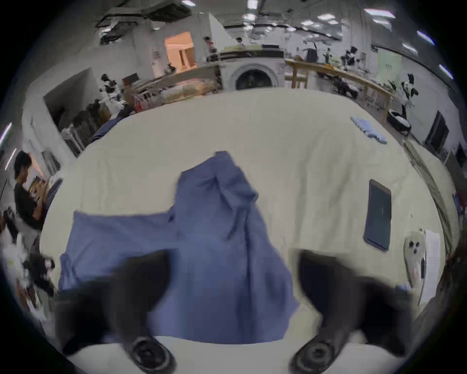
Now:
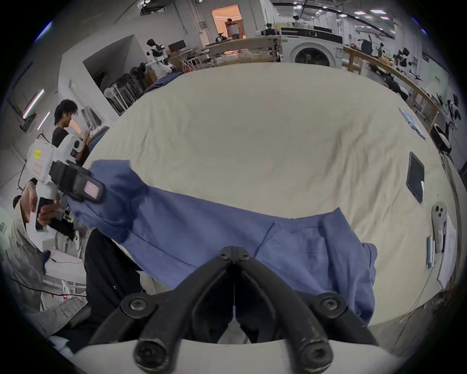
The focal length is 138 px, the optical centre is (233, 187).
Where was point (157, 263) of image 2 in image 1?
out of view
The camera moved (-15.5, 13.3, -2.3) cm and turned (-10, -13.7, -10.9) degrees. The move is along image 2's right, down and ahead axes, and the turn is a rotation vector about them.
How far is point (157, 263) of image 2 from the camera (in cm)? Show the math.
Same point in image 1: out of view, so can't triangulate
Estimated depth ≈ 18.0 cm
